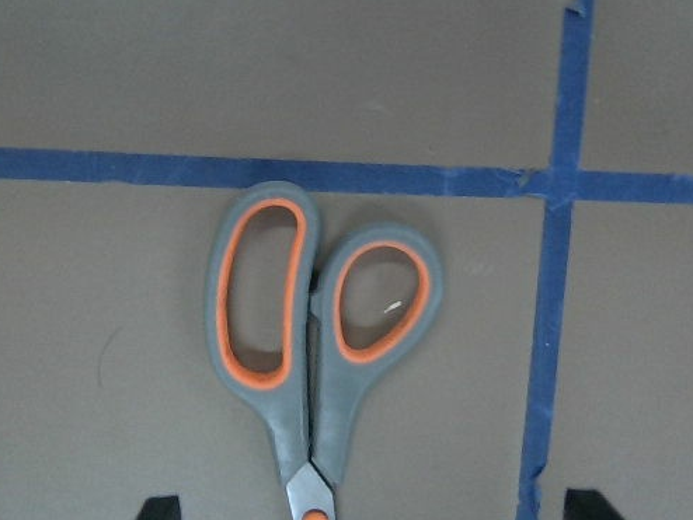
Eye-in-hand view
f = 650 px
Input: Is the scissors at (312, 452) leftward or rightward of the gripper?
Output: left
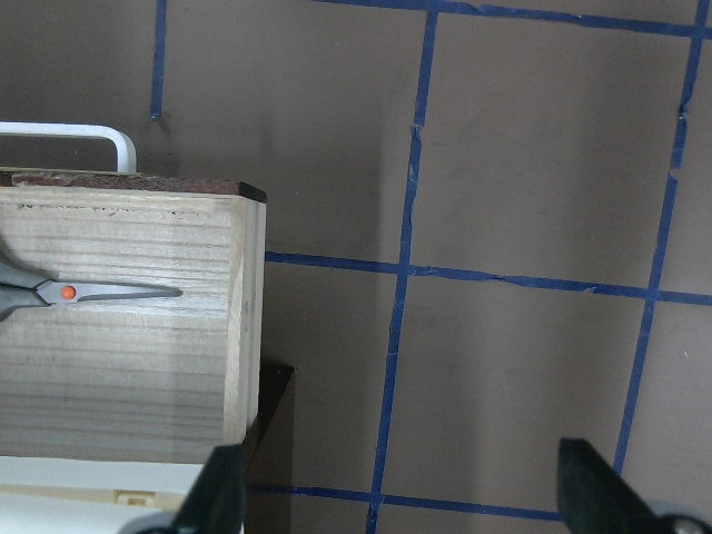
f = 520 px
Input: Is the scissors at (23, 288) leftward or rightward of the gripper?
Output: left
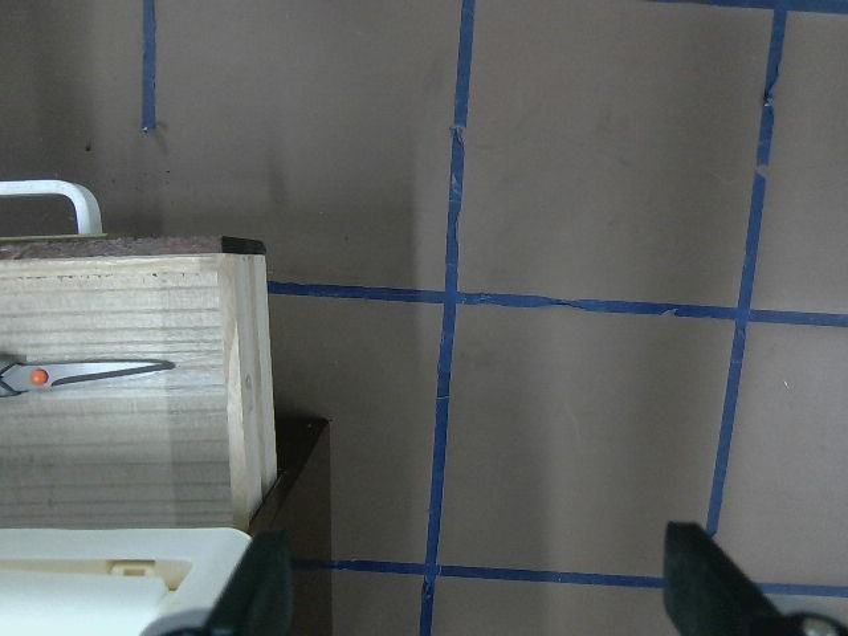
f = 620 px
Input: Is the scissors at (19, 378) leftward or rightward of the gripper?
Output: left
